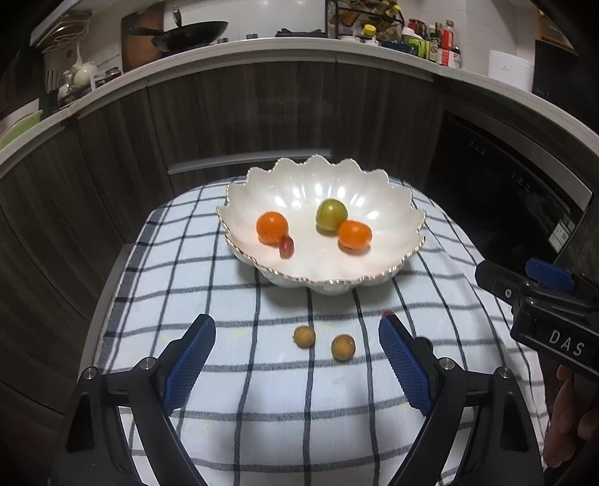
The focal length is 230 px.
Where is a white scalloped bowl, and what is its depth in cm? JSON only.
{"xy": [292, 189], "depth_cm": 39.2}
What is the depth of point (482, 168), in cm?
47.2
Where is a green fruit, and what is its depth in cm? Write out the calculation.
Position in the image: (331, 213)
Endpoints: (319, 228), (341, 202)
Apparent size = √((341 − 319)² + (228 − 202)²) = 34 px
True size ≈ 4.8 cm
Depth = focal length × true size ÷ apparent size = 230 × 4.8 ÷ 34 = 32.5 cm
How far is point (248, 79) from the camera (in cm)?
51.5
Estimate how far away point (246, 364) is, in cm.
21.2
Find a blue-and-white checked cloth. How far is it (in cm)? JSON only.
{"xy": [273, 412], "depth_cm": 17.7}
